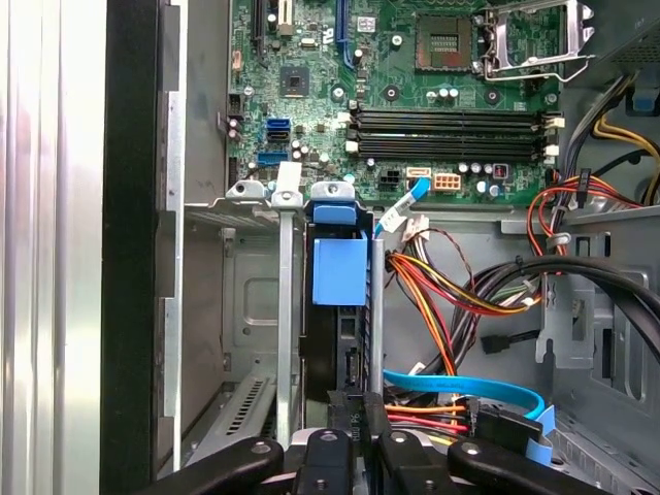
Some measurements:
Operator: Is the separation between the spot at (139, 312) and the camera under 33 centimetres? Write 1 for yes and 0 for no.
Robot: 1
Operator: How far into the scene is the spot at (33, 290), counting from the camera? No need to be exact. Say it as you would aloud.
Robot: Thirty-two centimetres
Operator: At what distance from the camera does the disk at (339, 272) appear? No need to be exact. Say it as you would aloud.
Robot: Sixteen centimetres
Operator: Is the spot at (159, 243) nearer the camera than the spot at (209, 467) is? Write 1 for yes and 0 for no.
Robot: 0
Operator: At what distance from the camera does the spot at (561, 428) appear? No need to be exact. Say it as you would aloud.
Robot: Twenty-six centimetres
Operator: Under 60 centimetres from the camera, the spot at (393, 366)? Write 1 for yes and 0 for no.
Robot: 1
